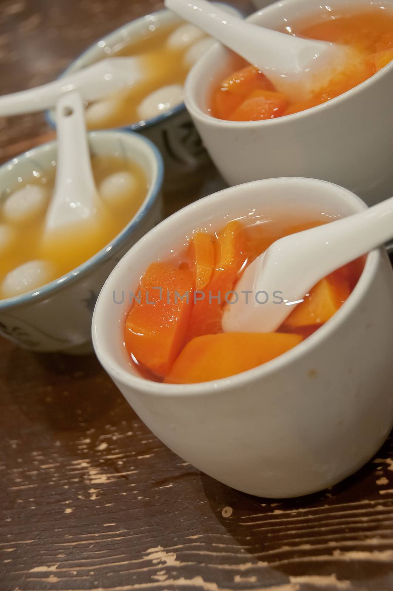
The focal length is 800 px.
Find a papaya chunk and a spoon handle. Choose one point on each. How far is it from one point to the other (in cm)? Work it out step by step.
Papaya chunk: pixel (227, 355), depth ≈ 25.0 cm
Spoon handle: pixel (72, 168), depth ≈ 40.1 cm
Offset in the image plane ≈ 11.0 cm
Depth offset = 40.1 - 25.0 = 15.1 cm
Straight-line distance = sqrt(offset in the image plane^2 + depth offset^2) = sqrt(11.0^2 + 15.1^2) = 18.7 cm
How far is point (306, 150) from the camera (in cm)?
30.3
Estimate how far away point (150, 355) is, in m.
0.272
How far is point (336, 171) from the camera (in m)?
0.308
